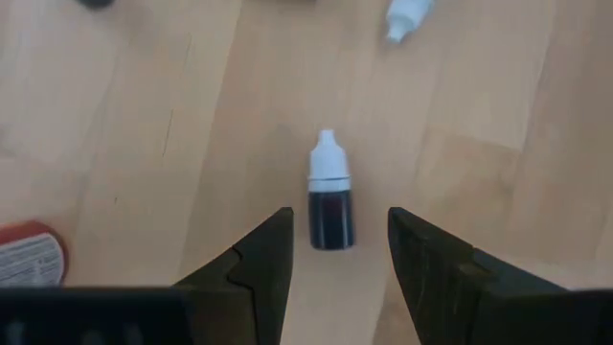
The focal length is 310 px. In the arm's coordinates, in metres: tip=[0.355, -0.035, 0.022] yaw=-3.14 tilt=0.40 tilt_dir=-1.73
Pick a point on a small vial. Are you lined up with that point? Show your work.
Small vial: pixel (330, 219)
Where the gripper would land: (331, 220)
Offset right in the picture ≈ 0.000 m
Offset up in the picture ≈ 0.000 m
Picture right, in the arm's axes = (cos(yaw), sin(yaw)) = (cos(-3.14), sin(-3.14)) = (-1.000, -0.002)
Picture up, in the arm's axes = (-sin(yaw), cos(yaw)) = (0.002, -1.000)
Move = offset right × picture right + offset up × picture up = 0.000 × (-1.000, -0.002) + 0.000 × (0.002, -1.000) = (0.000, 0.000) m
Goal = tip + move = (0.355, -0.035) + (0.000, 0.000) = (0.355, -0.035) m
Length of the move = √(0.000² + 0.000²) = 0.000 m
Lined up (within 0.02 m)? 0.000 < 0.02, so yes
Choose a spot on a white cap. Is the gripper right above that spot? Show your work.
White cap: pixel (329, 178)
Where the gripper would land: (331, 220)
Offset right in the picture ≈ -0.001 m
Offset up in the picture ≈ 0.016 m
Picture right, in the arm's axes = (cos(yaw), sin(yaw)) = (cos(-3.14), sin(-3.14)) = (-1.000, -0.002)
Picture up, in the arm's axes = (-sin(yaw), cos(yaw)) = (0.002, -1.000)
Move = offset right × picture right + offset up × picture up = -0.001 × (-1.000, -0.002) + 0.016 × (0.002, -1.000) = (0.001, -0.016) m
Goal = tip + move = (0.355, -0.035) + (0.001, -0.016) = (0.356, -0.051) m
Length of the move = √(0.001² + (-0.016)²) = 0.016 m
Lined up (within 0.02 m)? 0.016 < 0.02, so yes
